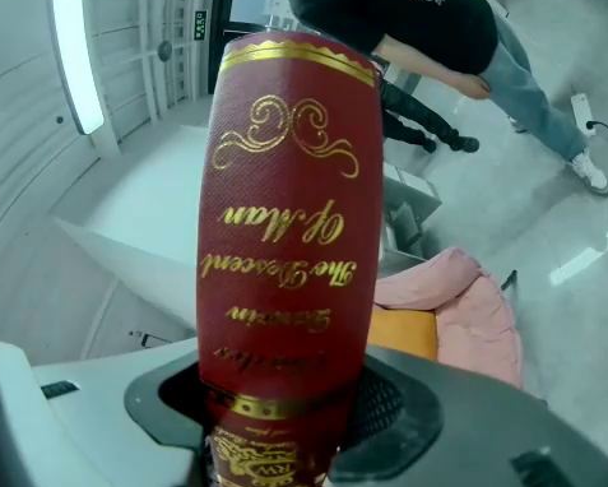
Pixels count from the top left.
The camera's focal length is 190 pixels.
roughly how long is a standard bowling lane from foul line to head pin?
It's about 18 metres, or 60 feet.
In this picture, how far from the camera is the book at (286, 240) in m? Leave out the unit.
0.05
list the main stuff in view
book, gripper jaws, people, pink seat, ceiling light
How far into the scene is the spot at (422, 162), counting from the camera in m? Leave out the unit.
1.60
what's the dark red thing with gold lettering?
a hardcover book, seen from the spine
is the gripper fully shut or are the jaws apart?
The jaws are apart, closed only as far as the item between them allows.
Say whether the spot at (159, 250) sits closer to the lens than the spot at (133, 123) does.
Yep.
